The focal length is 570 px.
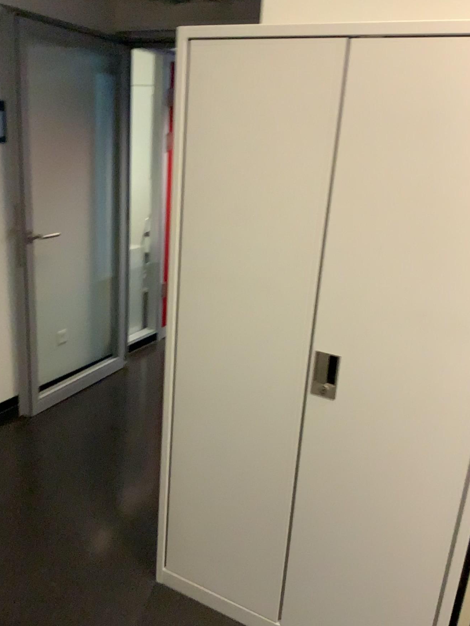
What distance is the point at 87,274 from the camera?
3.70 meters

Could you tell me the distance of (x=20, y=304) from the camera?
3.12 meters

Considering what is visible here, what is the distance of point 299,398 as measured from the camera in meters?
1.69

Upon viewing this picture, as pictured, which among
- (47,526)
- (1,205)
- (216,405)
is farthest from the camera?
(1,205)

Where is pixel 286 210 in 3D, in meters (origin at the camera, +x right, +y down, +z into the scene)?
(0.14, -0.28, 1.58)

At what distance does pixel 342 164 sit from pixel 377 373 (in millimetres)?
564

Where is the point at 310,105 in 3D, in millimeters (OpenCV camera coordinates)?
(194, -536, 1485)

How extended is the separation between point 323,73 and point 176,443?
1.24 meters

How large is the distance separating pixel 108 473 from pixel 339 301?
168cm

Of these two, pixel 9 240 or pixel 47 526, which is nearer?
pixel 47 526

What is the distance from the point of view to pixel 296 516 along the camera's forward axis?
1.80m

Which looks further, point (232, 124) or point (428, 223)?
point (232, 124)

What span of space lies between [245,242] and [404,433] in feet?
2.27

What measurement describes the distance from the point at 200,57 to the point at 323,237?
0.62m

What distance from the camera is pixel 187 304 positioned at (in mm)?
1807

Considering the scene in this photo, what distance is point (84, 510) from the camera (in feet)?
8.07

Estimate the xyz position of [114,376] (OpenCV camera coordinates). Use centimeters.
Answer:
(-81, 43, 381)

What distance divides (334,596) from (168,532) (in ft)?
2.13

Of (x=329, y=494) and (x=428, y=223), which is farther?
(x=329, y=494)

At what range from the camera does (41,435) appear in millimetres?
3016

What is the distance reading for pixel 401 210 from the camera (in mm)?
1431

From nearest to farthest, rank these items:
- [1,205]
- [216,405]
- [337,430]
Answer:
[337,430] → [216,405] → [1,205]

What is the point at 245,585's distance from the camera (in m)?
1.98
